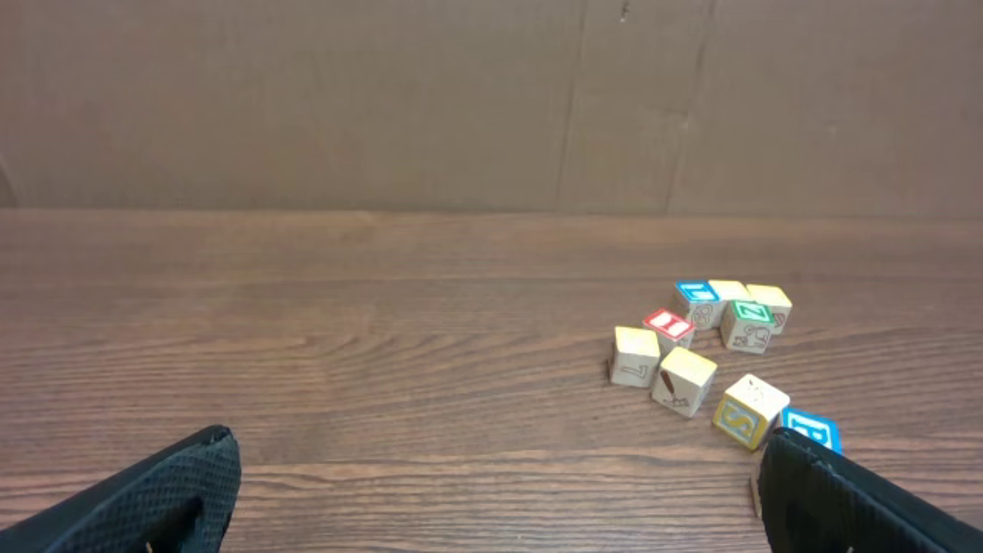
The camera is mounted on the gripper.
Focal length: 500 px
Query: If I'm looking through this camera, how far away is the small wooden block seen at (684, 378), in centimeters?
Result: Depth: 32.6 cm.
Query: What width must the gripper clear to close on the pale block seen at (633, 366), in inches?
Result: It's about 1.2 in across.
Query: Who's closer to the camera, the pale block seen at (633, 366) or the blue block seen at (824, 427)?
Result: Pretty sure it's the blue block.
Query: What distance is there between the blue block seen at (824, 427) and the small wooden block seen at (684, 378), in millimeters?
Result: Looks like 82 mm.
